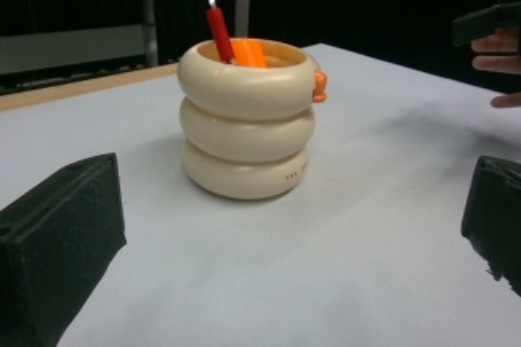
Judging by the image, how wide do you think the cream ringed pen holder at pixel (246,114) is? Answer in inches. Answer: 3.8 in.
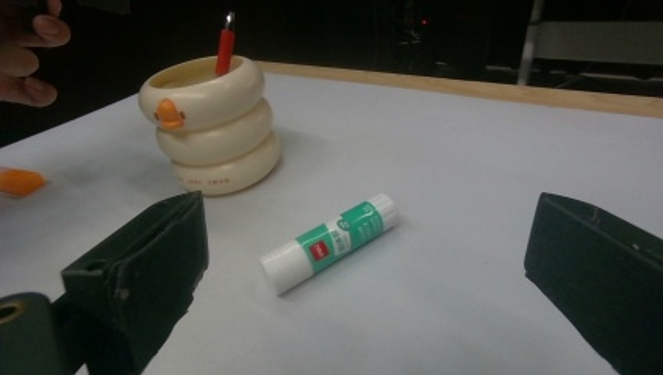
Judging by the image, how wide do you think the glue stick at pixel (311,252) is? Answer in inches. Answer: 0.9 in.
